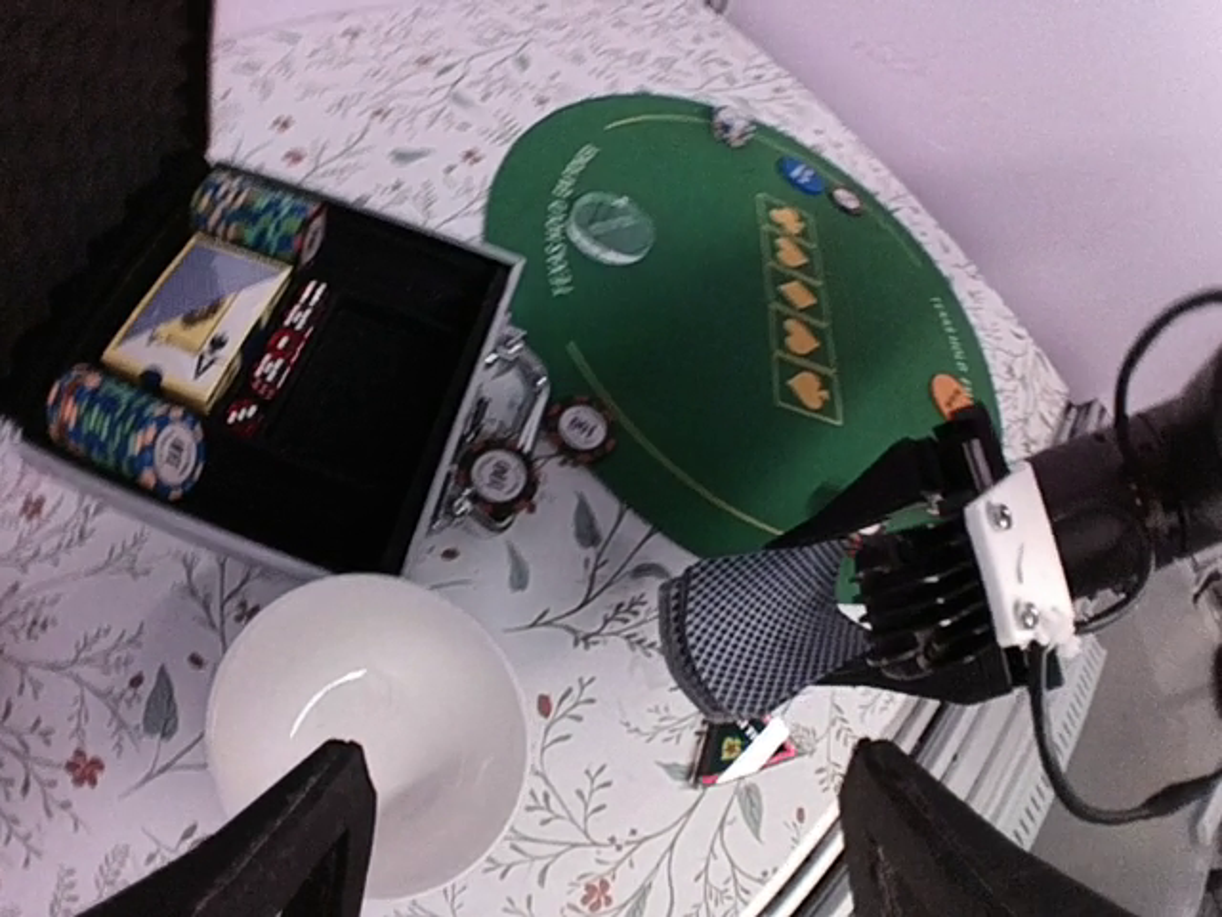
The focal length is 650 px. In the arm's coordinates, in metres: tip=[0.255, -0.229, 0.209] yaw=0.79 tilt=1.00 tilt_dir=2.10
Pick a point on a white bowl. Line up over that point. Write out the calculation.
White bowl: at (371, 660)
Where the gripper would land: (447, 773)
Offset right in the image ≈ -0.035 m
Offset up in the image ≈ 0.044 m
Image right, in the arm's axes = (cos(yaw), sin(yaw)) = (cos(0.79), sin(0.79)) = (0.704, 0.710)
Image up, in the arm's axes = (-sin(yaw), cos(yaw)) = (-0.710, 0.704)
Move = offset right × image right + offset up × image up = -0.035 × (0.704, 0.710) + 0.044 × (-0.710, 0.704) = (-0.056, 0.006) m
Goal = tip + move = (0.255, -0.229) + (-0.056, 0.006) = (0.199, -0.223) m
Distance to move = √((-0.056)² + 0.006²) = 0.056 m
Already lined up (within 0.02 m)? 0.056 ≥ 0.02, so no
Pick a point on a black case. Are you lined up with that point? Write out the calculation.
Black case: at (104, 113)
Where the gripper would land: (447, 773)
Offset right in the image ≈ -0.209 m
Offset up in the image ≈ 0.231 m
Image right, in the arm's axes = (cos(yaw), sin(yaw)) = (cos(0.79), sin(0.79)) = (0.704, 0.710)
Image up, in the arm's axes = (-sin(yaw), cos(yaw)) = (-0.710, 0.704)
Move = offset right × image right + offset up × image up = -0.209 × (0.704, 0.710) + 0.231 × (-0.710, 0.704) = (-0.311, 0.014) m
Goal = tip + move = (0.255, -0.229) + (-0.311, 0.014) = (-0.056, -0.215) m
Distance to move = √((-0.311)² + 0.014²) = 0.311 m
Lined up (within 0.02 m)? 0.311 ≥ 0.02, so no
